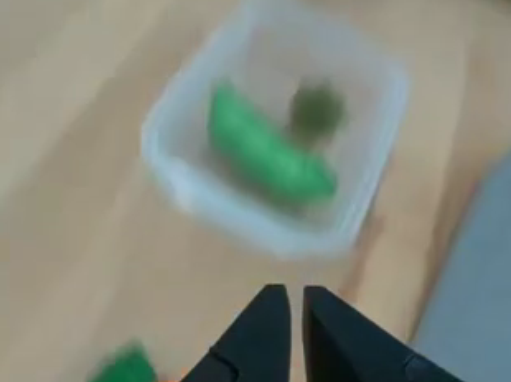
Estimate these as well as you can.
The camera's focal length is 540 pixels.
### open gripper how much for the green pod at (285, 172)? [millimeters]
That'd be about 34 millimeters.

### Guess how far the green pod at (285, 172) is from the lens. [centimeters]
It's roughly 32.2 centimeters from the lens.

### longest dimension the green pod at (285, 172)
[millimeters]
Around 86 millimeters, longest side.

